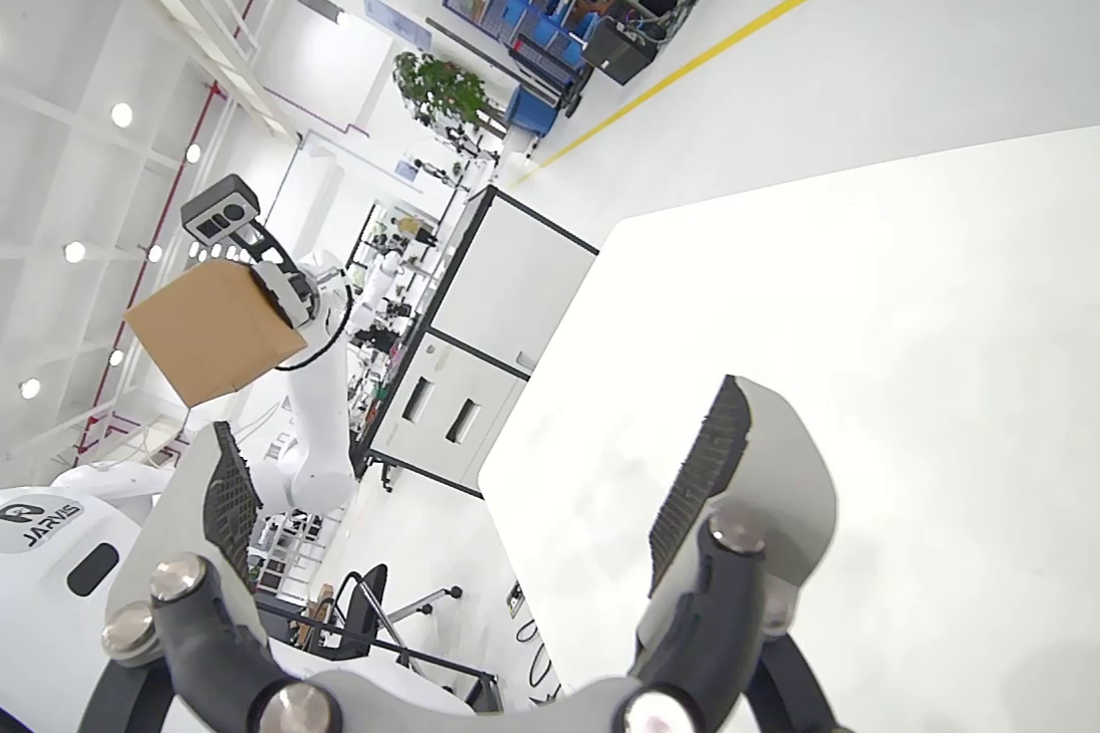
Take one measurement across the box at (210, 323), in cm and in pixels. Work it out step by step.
Real size ≈ 8.5 cm
Endpoints: (179, 276), (249, 383)
Apparent size = √((249 − 179)² + (383 − 276)²) = 128 px
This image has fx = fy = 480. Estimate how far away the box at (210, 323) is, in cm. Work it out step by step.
Distance from the camera = focal length × real size / apparent size = 480 × 8.5 / 128 = 31.9 cm
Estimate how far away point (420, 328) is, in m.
1.204
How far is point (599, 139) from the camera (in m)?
3.982
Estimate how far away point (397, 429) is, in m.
1.267
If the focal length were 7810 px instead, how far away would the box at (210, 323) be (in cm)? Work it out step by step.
Distance from the camera = focal length × real size / apparent size = 7810 × 8.5 / 128 = 518.6 cm
